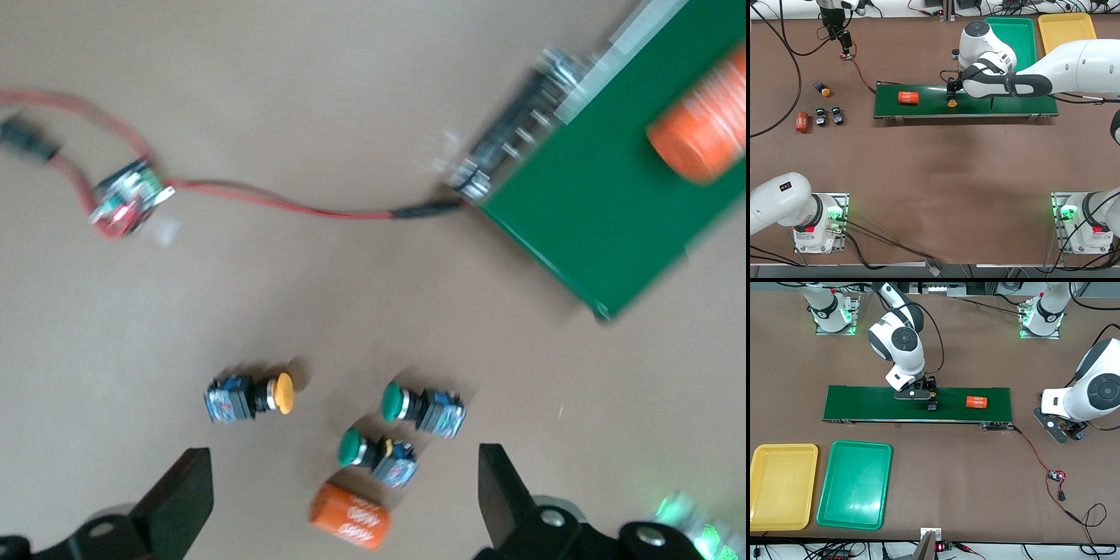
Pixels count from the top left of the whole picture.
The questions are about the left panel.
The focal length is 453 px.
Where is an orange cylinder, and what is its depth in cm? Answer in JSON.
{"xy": [348, 518], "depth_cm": 47.7}
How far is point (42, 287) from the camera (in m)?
0.402
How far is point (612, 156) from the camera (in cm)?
31.4
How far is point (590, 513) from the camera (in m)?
0.540
